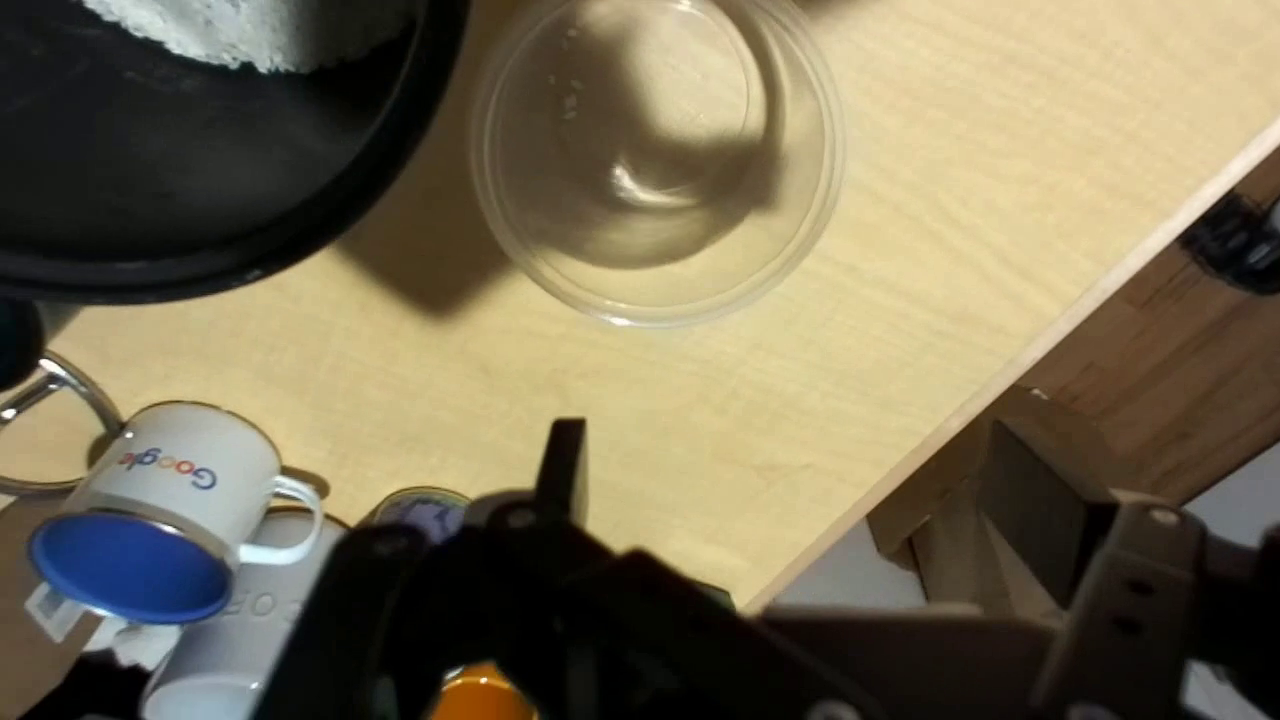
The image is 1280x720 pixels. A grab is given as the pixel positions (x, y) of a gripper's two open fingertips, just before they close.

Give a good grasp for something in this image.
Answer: [[510, 280], [587, 214]]

